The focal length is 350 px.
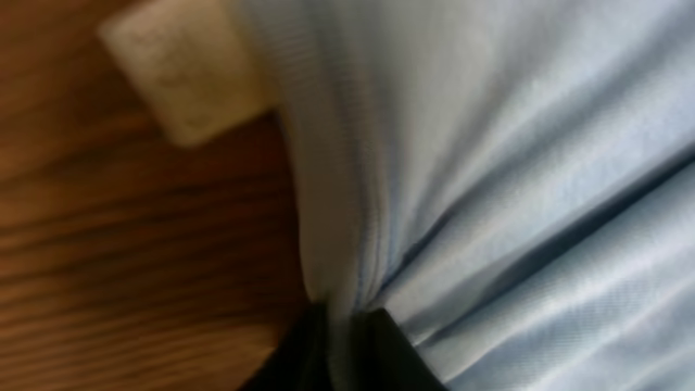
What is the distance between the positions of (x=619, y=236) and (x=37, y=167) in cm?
14.2

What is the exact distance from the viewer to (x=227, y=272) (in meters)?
0.088

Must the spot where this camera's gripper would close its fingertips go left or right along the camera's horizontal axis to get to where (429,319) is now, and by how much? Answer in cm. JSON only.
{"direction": "right", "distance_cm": 2.3}

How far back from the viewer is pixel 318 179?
81mm

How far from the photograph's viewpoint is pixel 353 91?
75mm

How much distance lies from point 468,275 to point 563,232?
0.028 m

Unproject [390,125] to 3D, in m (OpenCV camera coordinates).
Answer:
(0.009, -0.016, 0.078)

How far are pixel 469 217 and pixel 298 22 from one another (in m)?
0.059

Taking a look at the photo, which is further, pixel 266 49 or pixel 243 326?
pixel 243 326

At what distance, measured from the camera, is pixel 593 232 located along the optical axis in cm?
9.5

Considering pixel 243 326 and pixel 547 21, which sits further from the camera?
pixel 243 326

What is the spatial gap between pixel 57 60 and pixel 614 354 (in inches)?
6.43

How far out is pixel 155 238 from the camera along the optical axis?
0.272 ft

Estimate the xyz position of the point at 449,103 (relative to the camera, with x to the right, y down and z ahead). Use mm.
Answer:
(22, -20, 77)

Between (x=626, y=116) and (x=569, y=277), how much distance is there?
0.143 feet

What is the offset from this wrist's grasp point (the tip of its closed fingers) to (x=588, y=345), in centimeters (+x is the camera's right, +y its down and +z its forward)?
(7.3, 1.1, 1.0)

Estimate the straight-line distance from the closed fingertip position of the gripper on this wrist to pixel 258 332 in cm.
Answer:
2.4

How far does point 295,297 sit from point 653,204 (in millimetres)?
97

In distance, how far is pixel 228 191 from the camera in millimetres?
80

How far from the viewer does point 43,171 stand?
0.245 ft

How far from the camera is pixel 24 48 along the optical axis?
6.6cm

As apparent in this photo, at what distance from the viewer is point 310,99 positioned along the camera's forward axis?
0.075m

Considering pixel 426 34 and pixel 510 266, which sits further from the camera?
pixel 510 266

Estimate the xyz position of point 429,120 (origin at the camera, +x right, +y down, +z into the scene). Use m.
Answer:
(0.018, -0.017, 0.078)
